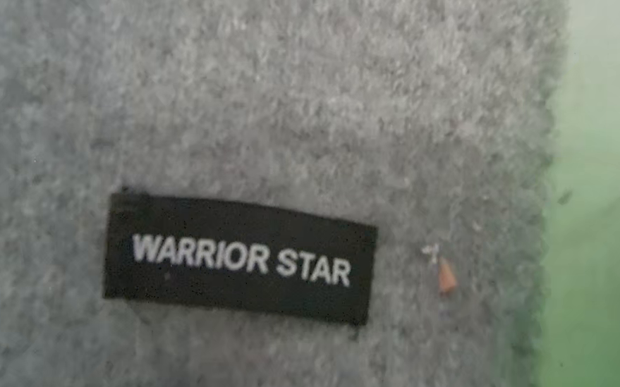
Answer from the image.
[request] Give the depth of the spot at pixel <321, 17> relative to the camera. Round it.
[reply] 0.10 m
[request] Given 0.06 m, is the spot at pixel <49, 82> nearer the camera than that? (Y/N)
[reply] N
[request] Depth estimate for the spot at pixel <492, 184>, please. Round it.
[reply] 0.11 m
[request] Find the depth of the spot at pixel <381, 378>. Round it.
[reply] 0.11 m
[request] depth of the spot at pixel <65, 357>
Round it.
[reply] 0.11 m
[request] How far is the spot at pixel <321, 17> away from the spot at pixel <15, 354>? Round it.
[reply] 0.09 m
